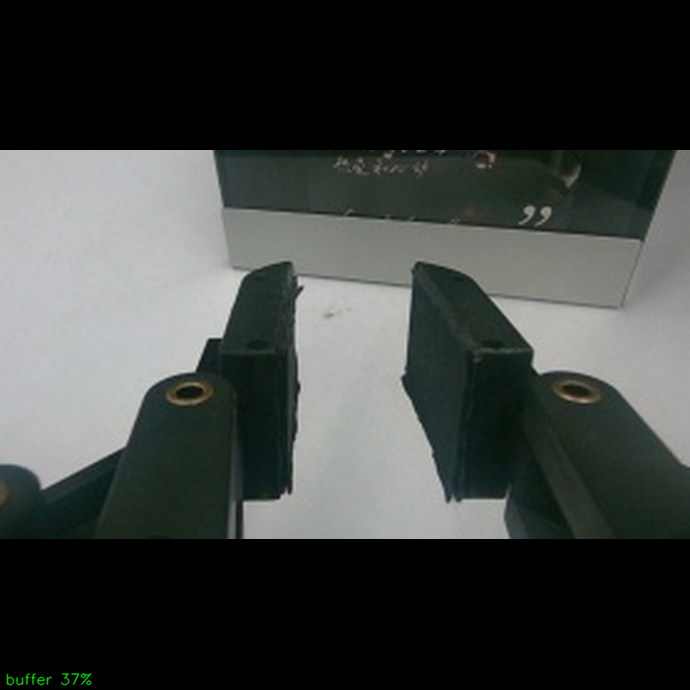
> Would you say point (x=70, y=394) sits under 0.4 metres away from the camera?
Yep.
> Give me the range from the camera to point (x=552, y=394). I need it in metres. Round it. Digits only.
0.08
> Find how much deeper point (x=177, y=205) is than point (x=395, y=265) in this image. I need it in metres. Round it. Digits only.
0.05
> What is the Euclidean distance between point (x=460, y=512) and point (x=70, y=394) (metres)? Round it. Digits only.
0.15
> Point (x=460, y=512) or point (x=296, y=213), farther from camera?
point (x=296, y=213)
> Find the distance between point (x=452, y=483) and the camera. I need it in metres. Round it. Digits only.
0.09
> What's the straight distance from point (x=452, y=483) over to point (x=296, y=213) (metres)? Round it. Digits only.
0.15
